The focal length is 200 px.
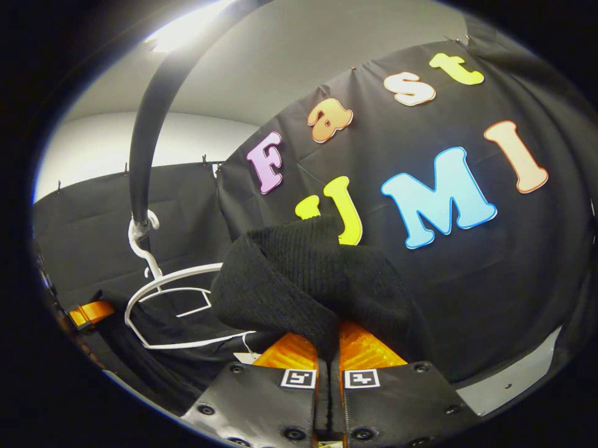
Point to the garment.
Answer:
(303, 280)

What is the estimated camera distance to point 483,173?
398 mm

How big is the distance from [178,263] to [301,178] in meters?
0.895

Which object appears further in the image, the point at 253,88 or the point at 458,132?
the point at 253,88

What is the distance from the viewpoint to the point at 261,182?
3.486 feet

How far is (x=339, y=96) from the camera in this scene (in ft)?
2.493

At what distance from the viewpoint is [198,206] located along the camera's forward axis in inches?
46.28

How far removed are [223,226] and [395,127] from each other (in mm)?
1085

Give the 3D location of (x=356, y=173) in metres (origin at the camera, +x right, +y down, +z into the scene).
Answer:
(0.216, -0.221, 0.718)

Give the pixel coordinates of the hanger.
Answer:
[172,298]

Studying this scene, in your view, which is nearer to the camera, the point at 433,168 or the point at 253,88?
the point at 433,168

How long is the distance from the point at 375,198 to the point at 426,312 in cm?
50.7

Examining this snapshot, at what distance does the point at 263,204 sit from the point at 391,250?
70.8 centimetres

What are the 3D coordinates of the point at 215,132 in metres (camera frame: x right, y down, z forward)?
(-1.205, -1.418, 2.303)

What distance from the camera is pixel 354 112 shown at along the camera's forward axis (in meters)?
0.713

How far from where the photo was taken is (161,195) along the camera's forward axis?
1040 millimetres

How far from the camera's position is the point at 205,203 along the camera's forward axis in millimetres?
1206

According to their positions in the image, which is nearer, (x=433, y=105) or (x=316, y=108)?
(x=433, y=105)

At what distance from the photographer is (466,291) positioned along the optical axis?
1.438 feet
